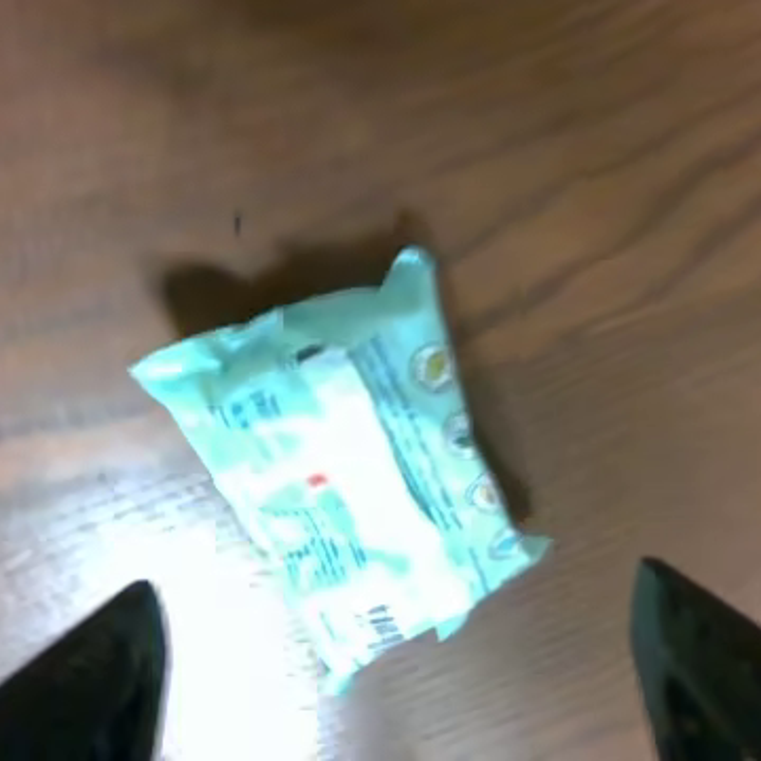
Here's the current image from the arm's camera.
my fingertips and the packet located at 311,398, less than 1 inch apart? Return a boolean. false
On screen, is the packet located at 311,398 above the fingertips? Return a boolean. true
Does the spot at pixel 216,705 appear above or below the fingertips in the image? below
